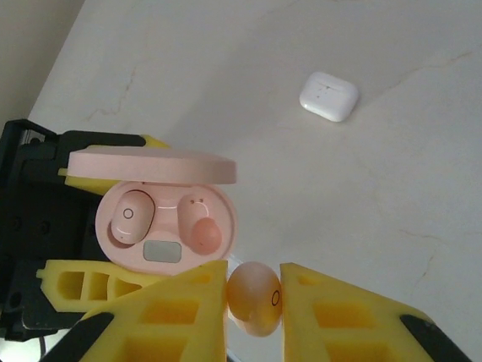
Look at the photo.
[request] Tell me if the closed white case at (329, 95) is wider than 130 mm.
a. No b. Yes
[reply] a
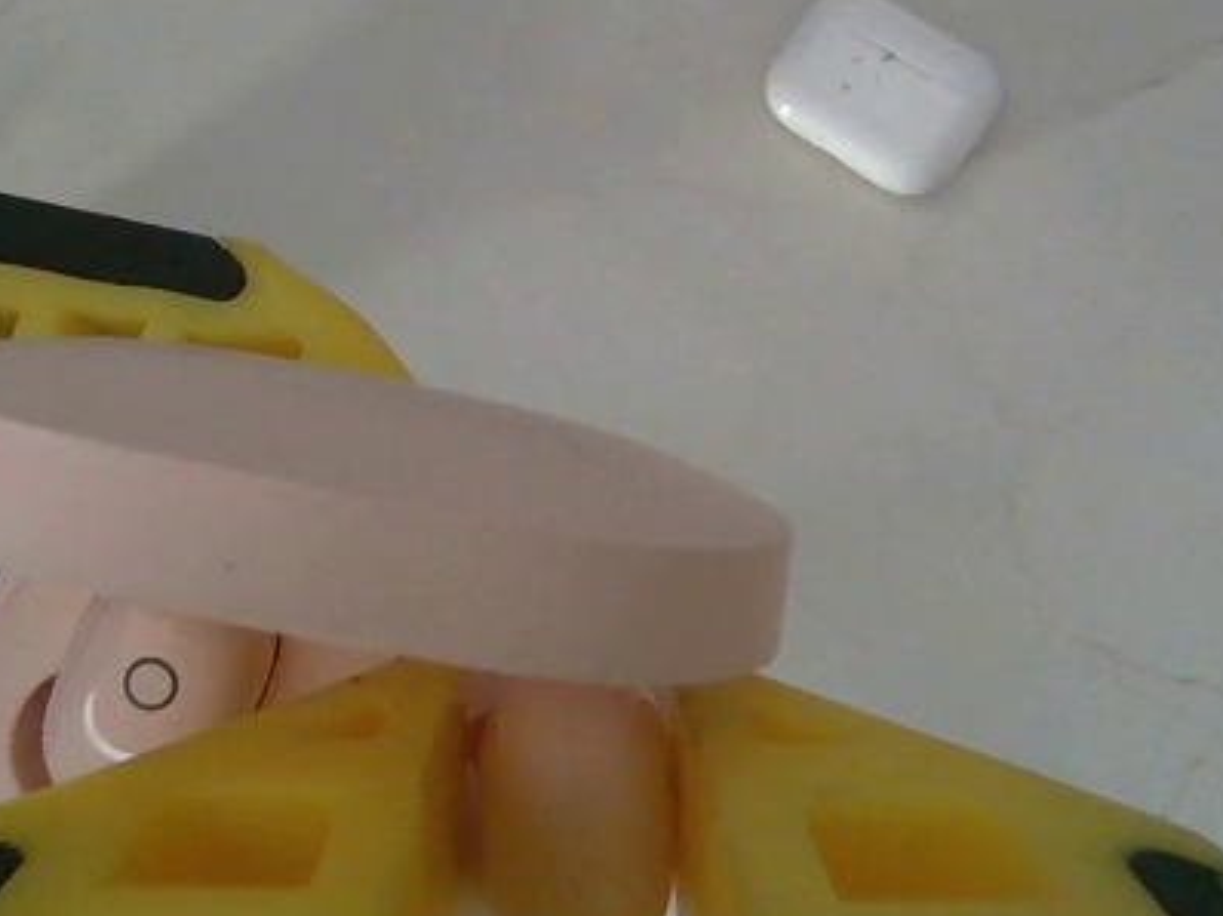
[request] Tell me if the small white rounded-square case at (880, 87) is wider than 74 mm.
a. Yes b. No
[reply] b
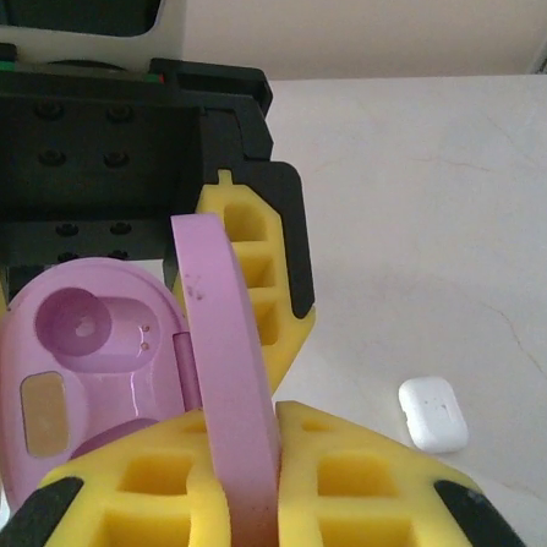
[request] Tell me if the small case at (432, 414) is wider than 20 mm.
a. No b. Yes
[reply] b
